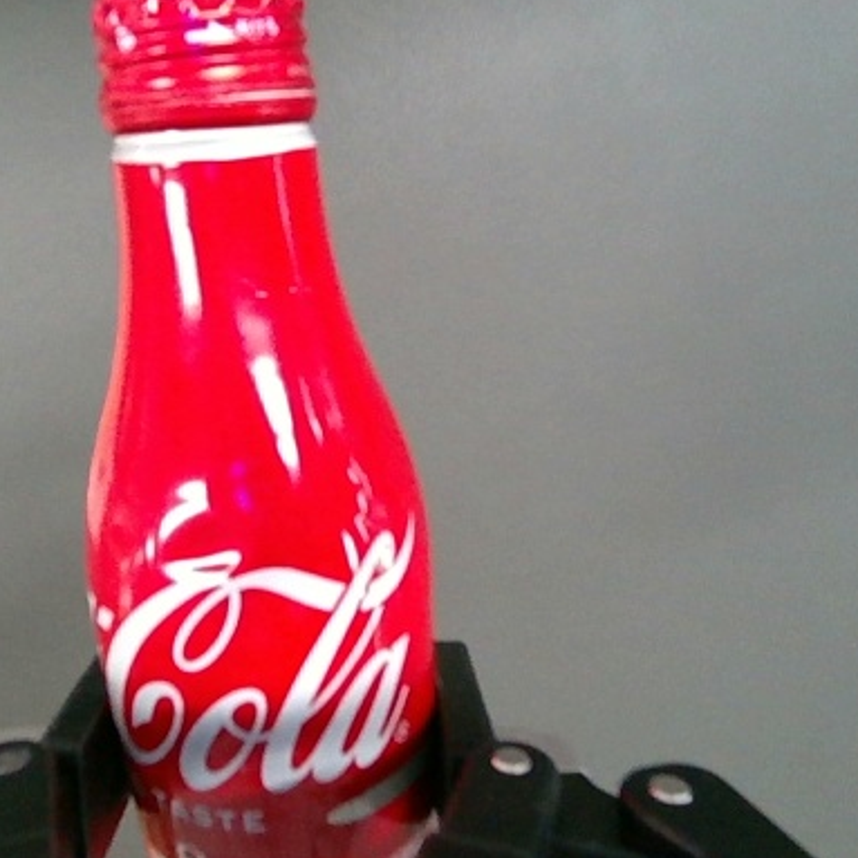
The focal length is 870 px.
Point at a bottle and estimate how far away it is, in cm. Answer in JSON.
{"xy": [260, 585], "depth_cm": 11.4}
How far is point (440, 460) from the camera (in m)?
0.444
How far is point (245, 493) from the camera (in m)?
0.112
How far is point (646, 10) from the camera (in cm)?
40.2
